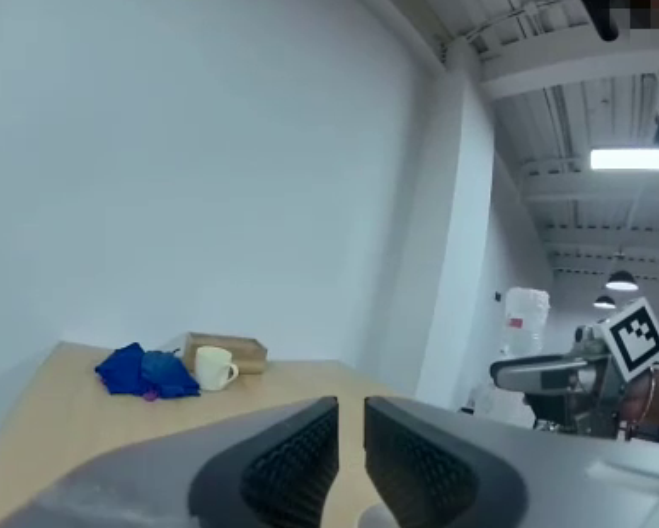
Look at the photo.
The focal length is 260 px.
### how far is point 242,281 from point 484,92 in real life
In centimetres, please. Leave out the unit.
177.6

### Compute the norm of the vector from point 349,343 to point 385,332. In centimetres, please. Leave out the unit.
21.7

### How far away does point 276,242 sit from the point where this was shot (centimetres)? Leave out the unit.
86.4

